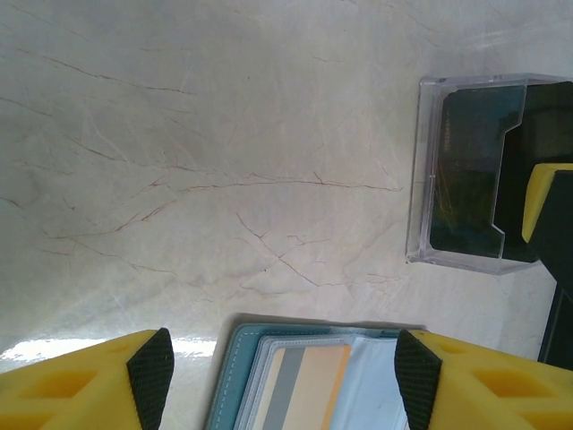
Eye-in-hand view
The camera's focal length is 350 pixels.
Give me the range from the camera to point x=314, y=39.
14.7cm
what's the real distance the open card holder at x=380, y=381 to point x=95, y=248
17.6cm
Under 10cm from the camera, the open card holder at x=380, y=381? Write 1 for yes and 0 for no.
0
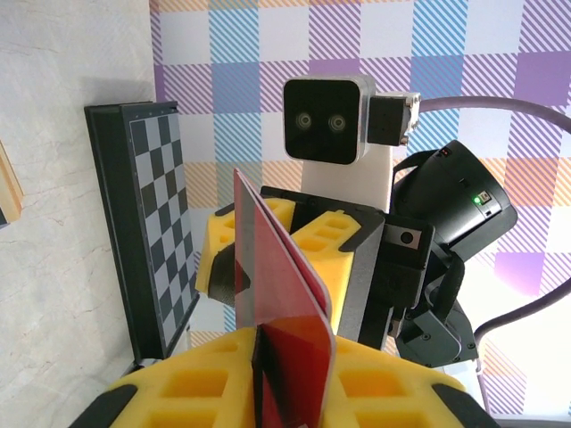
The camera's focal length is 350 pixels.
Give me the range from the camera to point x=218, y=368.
6.8cm
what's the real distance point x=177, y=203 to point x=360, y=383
52.2cm
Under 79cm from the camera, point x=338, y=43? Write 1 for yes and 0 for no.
1
